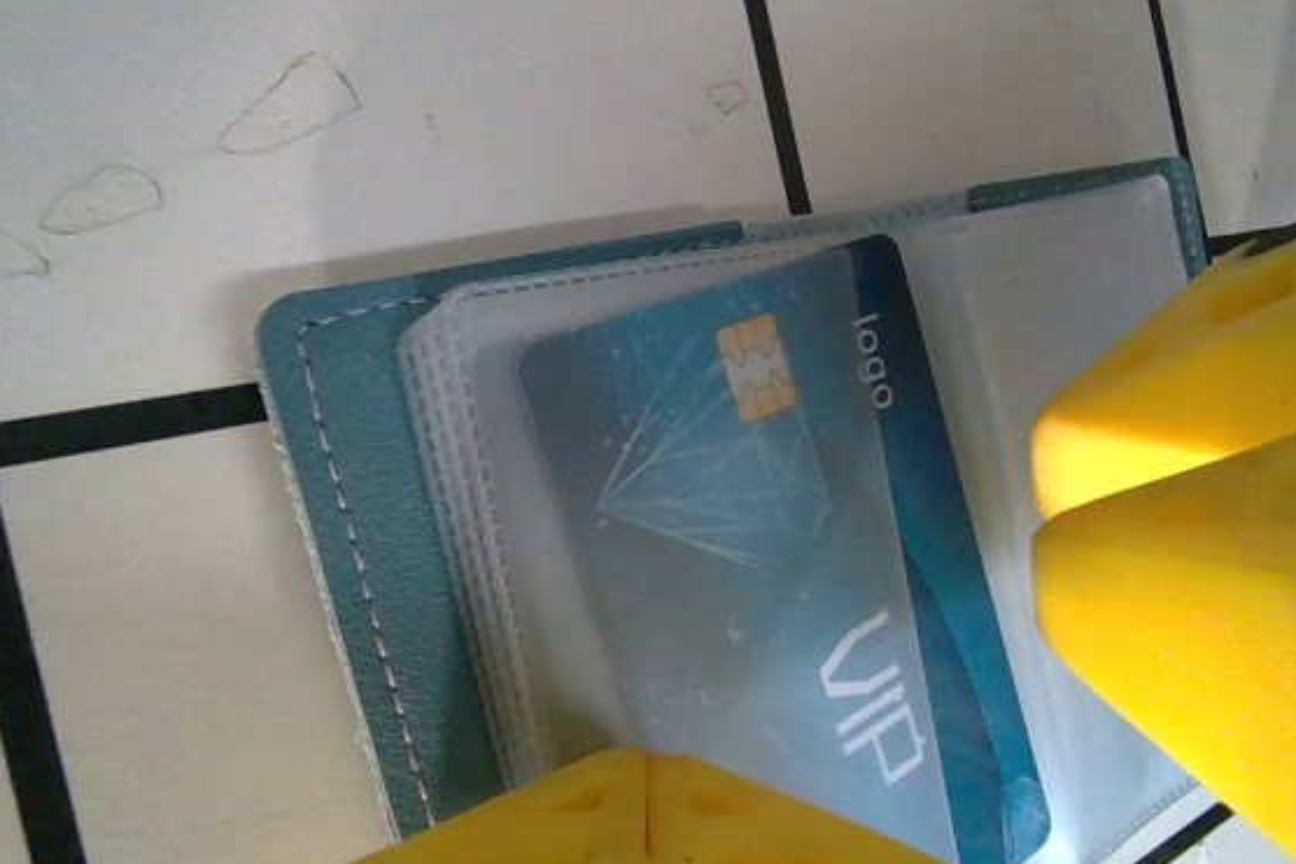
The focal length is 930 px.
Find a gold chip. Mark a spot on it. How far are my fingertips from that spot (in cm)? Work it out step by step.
Where the fingertips would meet: pixel (636, 802), depth: about 9.4 cm
Gold chip: pixel (749, 369), depth: about 10.4 cm
Forward = object depth - fingertip depth = 10.4 - 9.4 = 1.0 cm
Right of the fingertips: about 1.3 cm
Down from the fingertips: about -4.5 cm
Distance = sqrt(forward^2 + right^2 + down^2) = sqrt(1.0^2 + 1.3^2 + (-4.5)^2) = 4.8 cm
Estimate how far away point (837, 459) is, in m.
0.11
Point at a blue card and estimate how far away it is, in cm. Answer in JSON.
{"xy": [744, 578], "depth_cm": 10.3}
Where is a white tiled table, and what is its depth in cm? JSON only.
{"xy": [348, 89], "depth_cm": 9.7}
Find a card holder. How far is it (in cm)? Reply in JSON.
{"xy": [348, 602], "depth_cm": 8.9}
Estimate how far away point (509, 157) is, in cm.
10.6
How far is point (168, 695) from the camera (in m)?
0.08
